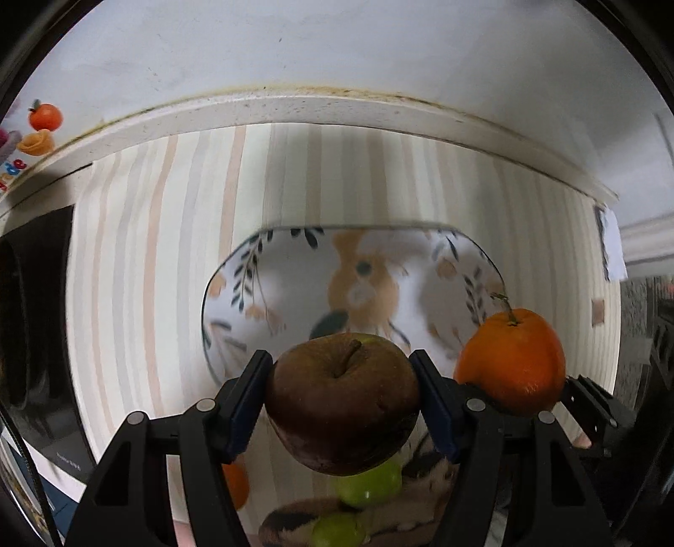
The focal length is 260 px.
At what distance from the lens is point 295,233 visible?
22.0 cm

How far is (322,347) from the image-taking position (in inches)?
3.87

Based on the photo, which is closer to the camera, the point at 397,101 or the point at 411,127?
the point at 397,101

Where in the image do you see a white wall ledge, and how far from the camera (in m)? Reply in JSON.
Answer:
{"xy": [337, 110], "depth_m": 0.229}

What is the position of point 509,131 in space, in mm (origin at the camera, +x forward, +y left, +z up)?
(242, -225, 206)

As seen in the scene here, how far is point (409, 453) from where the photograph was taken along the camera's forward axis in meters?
0.242

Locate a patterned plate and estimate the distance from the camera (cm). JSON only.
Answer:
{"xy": [269, 286], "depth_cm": 22.1}

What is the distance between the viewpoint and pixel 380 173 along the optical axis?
0.867ft

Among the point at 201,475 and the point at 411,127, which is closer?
the point at 201,475

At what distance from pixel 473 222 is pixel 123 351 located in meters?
0.434

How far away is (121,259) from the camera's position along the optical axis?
212 millimetres

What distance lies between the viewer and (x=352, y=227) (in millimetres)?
242

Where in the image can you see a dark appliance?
[37, 316]

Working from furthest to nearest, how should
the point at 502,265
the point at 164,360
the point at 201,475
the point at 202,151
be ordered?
the point at 502,265
the point at 202,151
the point at 164,360
the point at 201,475

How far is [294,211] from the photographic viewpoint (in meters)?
0.247

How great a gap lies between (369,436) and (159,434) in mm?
70

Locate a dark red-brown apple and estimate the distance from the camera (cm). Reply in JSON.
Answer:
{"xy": [342, 404], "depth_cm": 7.8}

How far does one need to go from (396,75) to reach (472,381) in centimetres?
26.1

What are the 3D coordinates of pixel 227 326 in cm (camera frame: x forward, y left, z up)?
(22.7, 10.6, -3.9)

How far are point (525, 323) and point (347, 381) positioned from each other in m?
0.098

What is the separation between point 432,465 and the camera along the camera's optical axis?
24.2 cm
